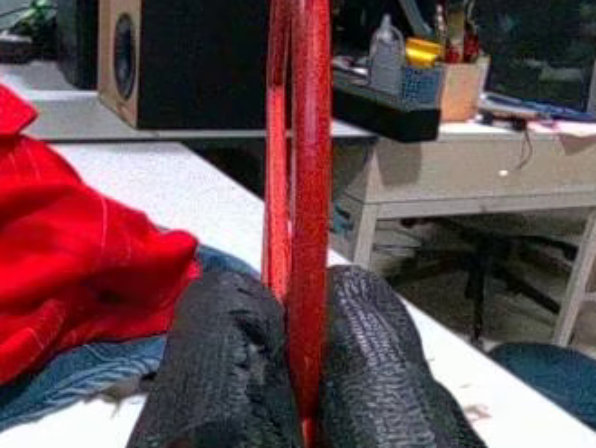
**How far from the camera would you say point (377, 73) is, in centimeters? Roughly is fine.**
approx. 111 centimeters

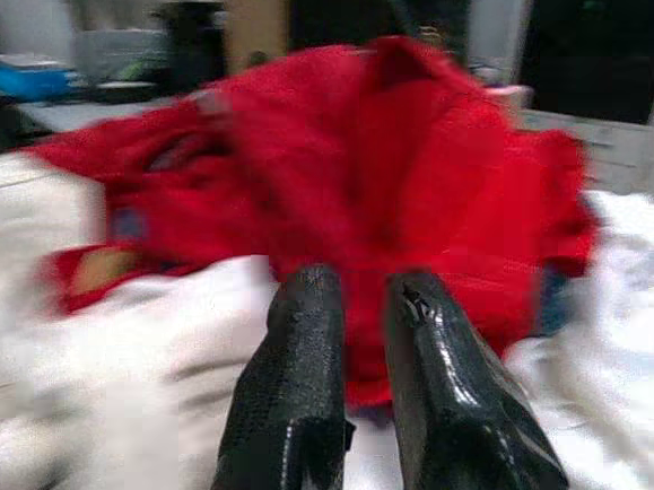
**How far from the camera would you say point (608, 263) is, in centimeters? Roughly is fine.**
approx. 33 centimeters

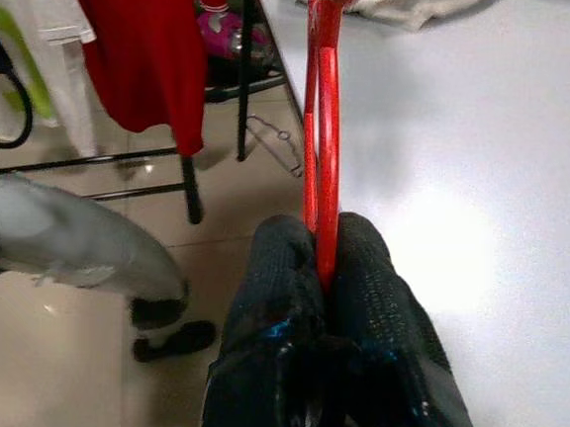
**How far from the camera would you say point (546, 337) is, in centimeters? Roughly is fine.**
approx. 24 centimeters

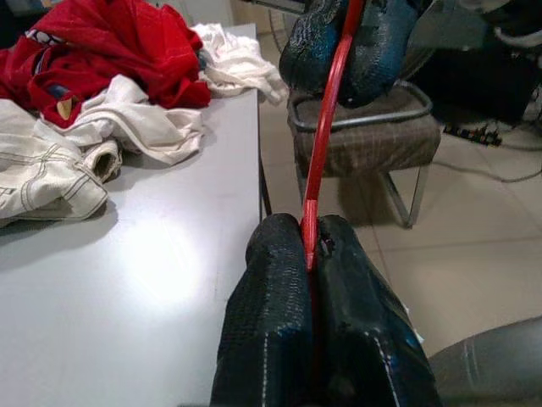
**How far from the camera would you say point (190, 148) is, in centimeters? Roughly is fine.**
approx. 44 centimeters

